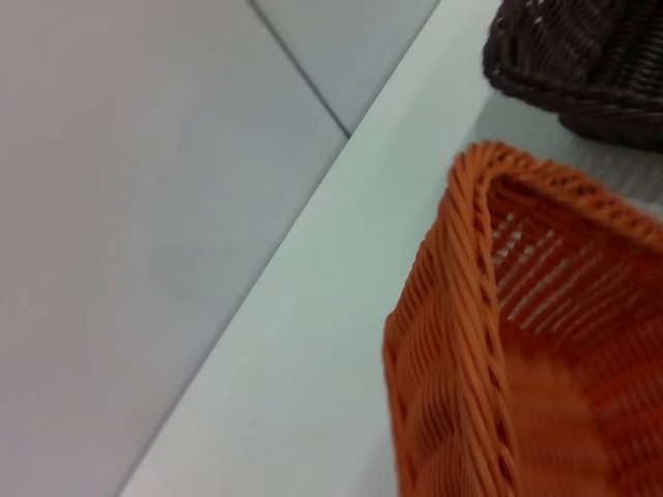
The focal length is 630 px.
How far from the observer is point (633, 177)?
0.405 m

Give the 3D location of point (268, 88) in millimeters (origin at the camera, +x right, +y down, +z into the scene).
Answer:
(-41, -120, 466)

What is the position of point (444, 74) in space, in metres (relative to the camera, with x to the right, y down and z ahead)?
(0.101, -0.149, 0.533)

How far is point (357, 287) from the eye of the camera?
0.473 meters

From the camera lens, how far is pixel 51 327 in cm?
40.8

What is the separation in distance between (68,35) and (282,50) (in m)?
0.164

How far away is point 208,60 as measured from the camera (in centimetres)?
41.5

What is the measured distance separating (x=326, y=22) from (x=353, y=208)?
0.145 meters

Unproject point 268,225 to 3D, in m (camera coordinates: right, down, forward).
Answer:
(-0.046, -0.022, 0.520)

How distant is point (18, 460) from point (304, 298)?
0.736 ft

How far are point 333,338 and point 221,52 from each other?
0.214m

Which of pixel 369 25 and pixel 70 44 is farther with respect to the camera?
pixel 369 25

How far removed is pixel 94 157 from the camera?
387 millimetres

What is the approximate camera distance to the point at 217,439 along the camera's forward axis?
47.4 centimetres

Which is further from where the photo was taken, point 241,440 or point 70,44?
point 241,440

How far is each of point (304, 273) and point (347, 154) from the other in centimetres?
11.4

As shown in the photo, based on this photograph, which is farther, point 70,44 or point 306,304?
point 306,304

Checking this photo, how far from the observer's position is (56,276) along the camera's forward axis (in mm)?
398

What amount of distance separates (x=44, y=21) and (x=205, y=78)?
4.42 inches

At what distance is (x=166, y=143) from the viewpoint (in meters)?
0.417

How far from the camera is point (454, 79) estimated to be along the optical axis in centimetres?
52.5
